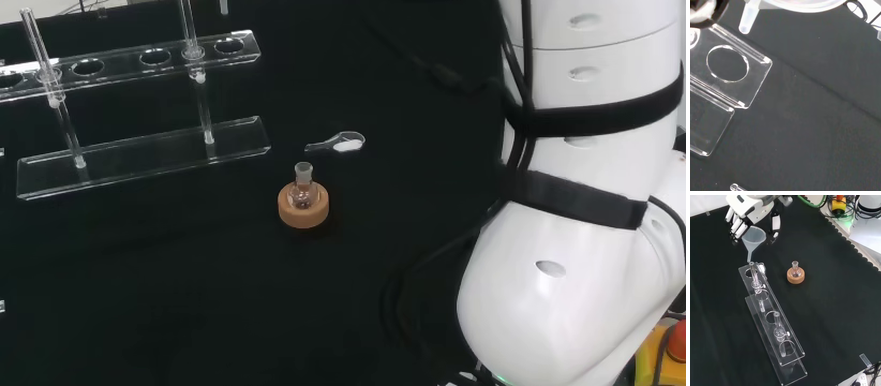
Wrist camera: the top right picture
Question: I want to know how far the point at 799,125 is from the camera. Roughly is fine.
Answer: 51 cm, roughly.

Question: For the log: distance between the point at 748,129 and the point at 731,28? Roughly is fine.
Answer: I'd say 24 cm.

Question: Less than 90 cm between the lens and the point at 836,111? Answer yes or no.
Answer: yes

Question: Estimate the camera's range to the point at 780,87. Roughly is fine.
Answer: About 53 cm from the camera.

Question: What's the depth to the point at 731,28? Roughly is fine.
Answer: 54 cm from the camera.

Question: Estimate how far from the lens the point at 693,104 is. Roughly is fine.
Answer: Approximately 42 cm.

